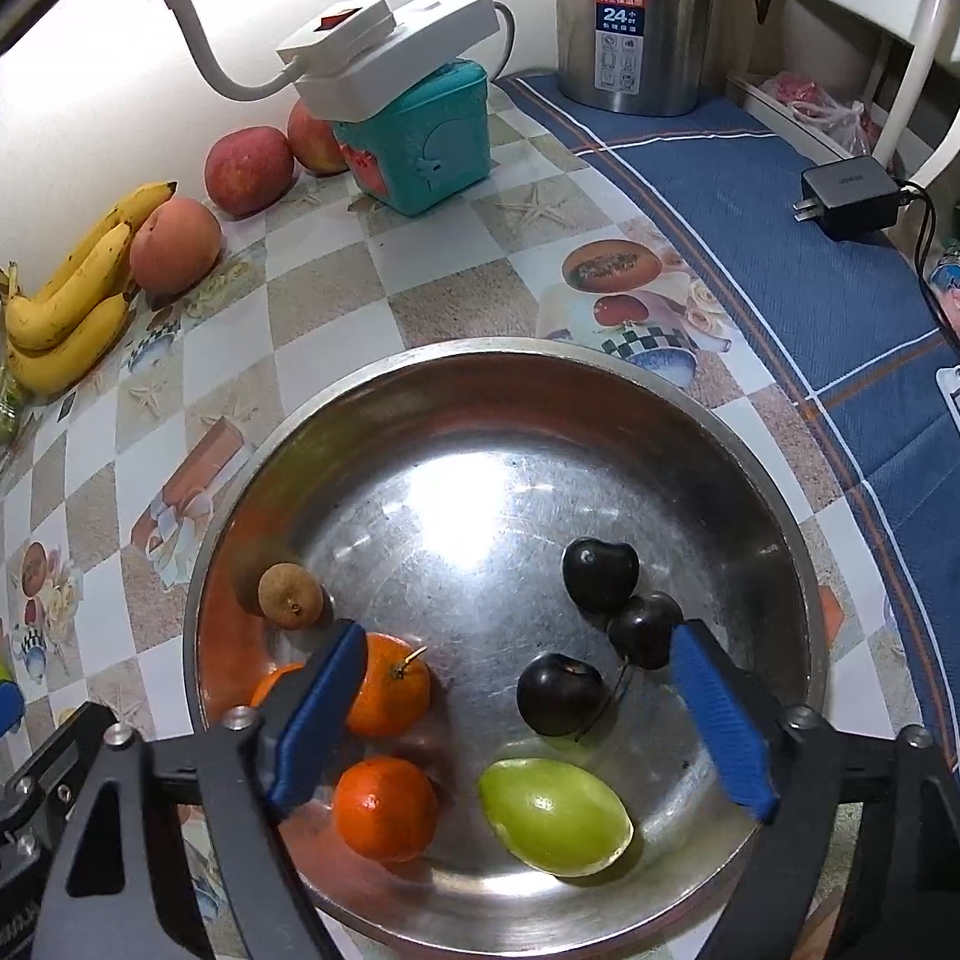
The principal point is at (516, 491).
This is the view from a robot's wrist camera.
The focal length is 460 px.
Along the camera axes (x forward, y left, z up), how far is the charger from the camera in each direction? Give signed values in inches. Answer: (7.0, -8.3, 7.5)
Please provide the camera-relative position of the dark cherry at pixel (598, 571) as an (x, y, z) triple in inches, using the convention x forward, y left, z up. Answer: (5.7, -1.1, -0.9)
